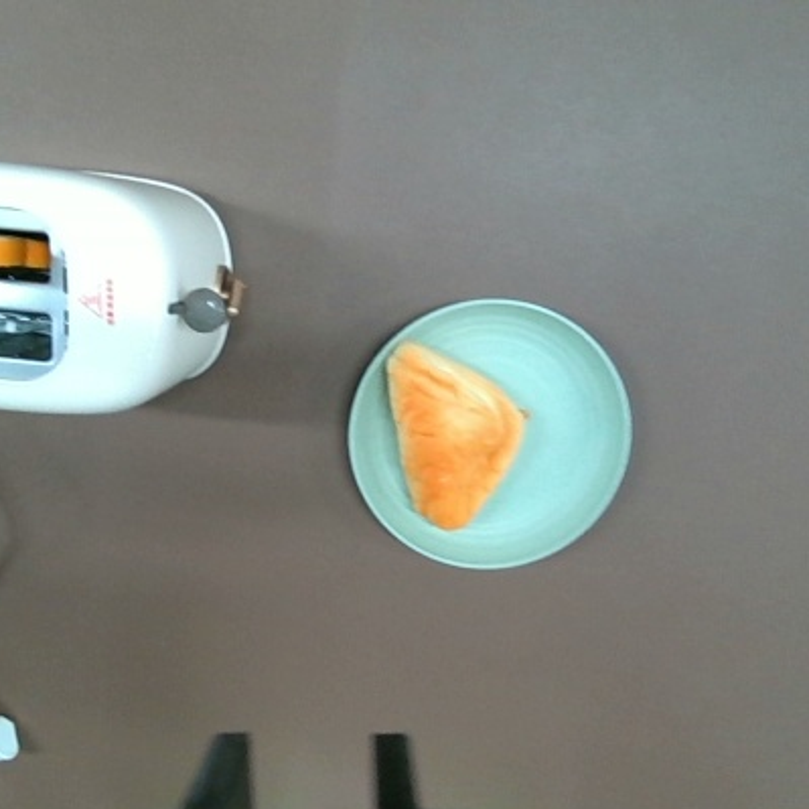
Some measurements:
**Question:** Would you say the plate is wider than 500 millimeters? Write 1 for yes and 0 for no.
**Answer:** 0

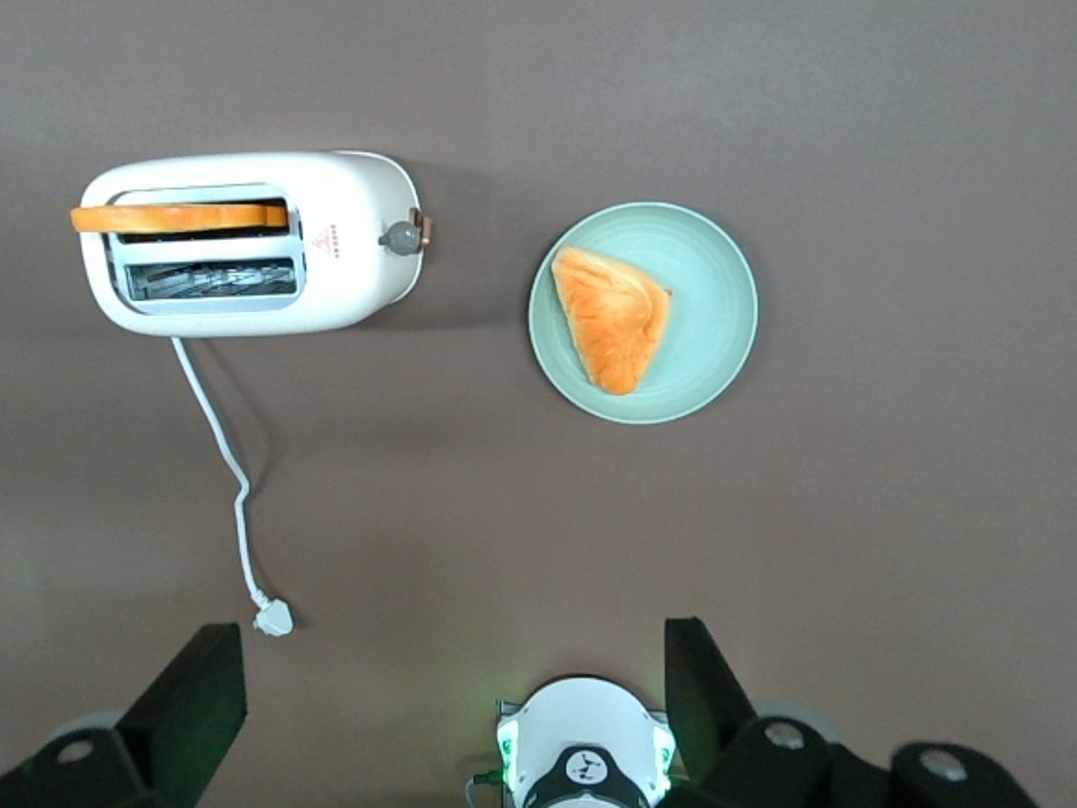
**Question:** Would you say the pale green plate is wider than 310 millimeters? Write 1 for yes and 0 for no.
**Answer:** 0

